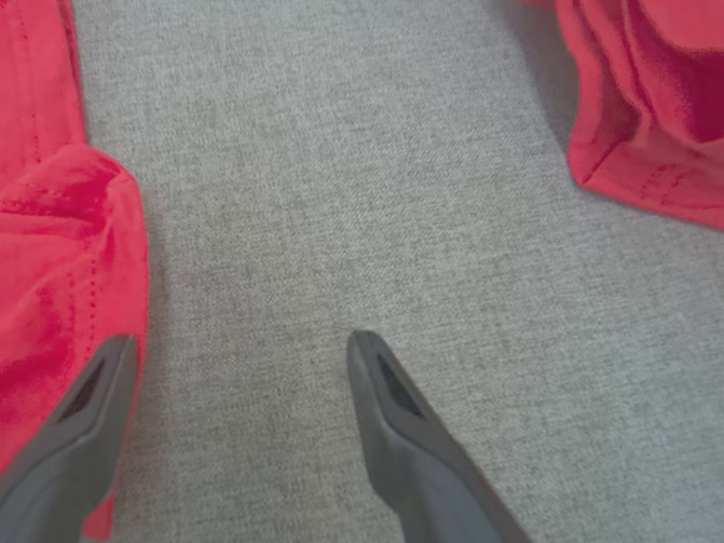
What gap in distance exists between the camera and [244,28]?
6.64 inches

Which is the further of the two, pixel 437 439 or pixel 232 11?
pixel 232 11

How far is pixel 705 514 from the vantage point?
4.94 inches

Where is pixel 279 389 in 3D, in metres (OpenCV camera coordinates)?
(-0.019, 0.027, 0.120)

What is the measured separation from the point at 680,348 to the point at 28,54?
0.619ft

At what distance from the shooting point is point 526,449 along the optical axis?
0.407 ft

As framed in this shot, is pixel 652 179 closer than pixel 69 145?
No

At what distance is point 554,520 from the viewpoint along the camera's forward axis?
0.389 ft

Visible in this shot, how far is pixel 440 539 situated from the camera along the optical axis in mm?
67

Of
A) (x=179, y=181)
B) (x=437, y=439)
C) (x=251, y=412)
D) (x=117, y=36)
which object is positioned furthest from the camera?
(x=117, y=36)

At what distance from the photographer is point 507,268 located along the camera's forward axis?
0.143 meters

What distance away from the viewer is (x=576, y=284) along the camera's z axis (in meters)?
0.144

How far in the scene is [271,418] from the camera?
117 millimetres

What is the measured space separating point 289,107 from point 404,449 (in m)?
0.110

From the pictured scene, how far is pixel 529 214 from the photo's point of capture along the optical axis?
151 mm

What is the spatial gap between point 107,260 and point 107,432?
51 millimetres

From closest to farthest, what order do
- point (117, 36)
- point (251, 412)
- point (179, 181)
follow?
point (251, 412) < point (179, 181) < point (117, 36)

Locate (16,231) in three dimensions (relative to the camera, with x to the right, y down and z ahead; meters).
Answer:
(-0.082, -0.011, 0.116)

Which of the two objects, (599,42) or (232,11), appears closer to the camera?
(599,42)

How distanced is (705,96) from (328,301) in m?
0.094

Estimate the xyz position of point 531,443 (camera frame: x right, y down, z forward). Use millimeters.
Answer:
(38, 39, 125)

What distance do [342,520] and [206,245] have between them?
0.074 meters
